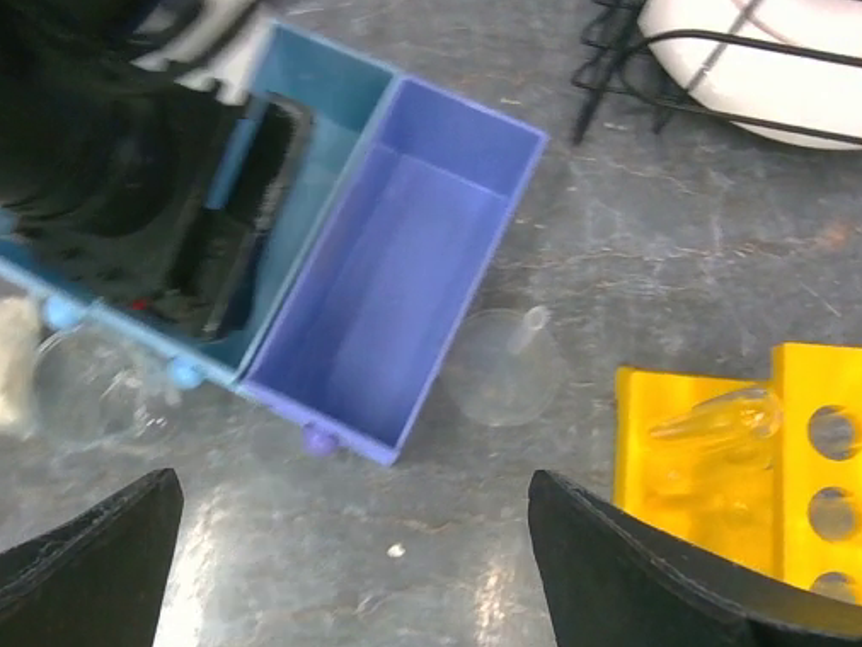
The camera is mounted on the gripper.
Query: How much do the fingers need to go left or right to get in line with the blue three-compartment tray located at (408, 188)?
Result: right: 3.0 centimeters
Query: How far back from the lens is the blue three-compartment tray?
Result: about 37.8 centimeters
